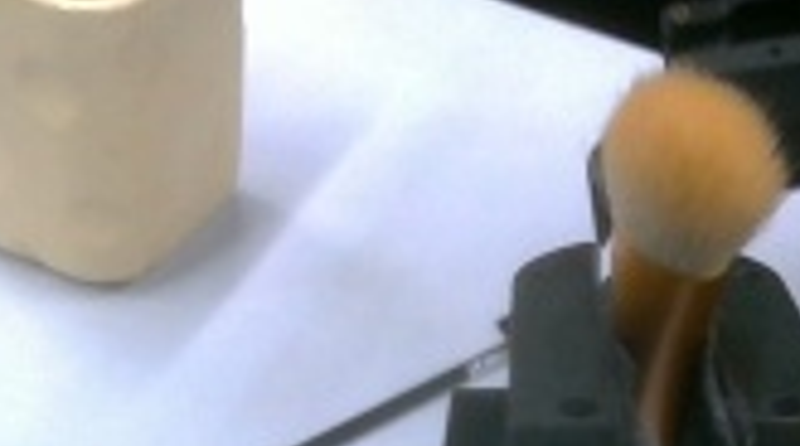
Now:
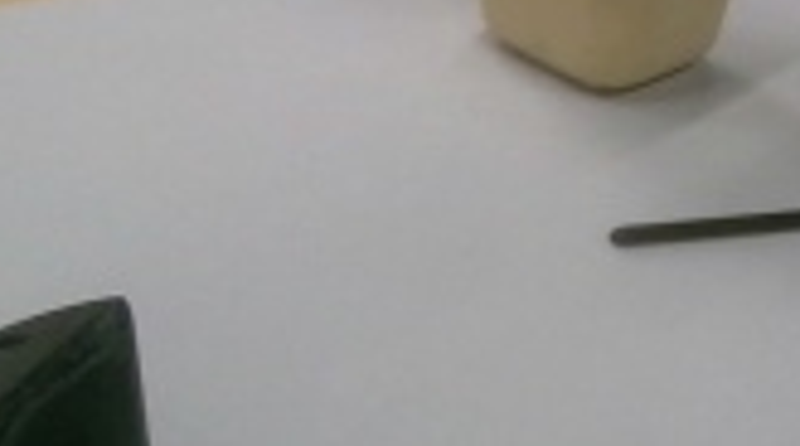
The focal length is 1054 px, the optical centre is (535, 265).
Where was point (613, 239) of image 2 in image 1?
out of view
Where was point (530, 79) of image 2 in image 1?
[22, 284]
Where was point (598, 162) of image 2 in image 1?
[118, 405]
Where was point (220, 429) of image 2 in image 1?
out of view
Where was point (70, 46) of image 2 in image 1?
out of view
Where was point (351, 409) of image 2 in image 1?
out of view
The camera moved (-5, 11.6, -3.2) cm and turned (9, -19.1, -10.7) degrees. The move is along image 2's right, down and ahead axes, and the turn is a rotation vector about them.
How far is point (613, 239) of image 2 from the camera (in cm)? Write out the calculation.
In image 1: out of view, so can't triangulate
Depth ≈ 32.7 cm
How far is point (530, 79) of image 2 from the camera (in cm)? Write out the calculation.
In image 1: (22, 284)
Lens distortion: small
Without the rotation = (22, 284) rotated by (-9, 19.1, 10.7) degrees = (395, 385)
Shift in y = 385 - 79 = 306 px
Pixels from centre = 385 - 265 = 120 px
Depth = (focal length · move down - pixels from centre · move ahead) / shift = (1054 · 11.6 - 120 · (-3.2)) / 306 = (12226.4 - (-384)) / 306 = 12610.4 / 306 = 41.2 cm
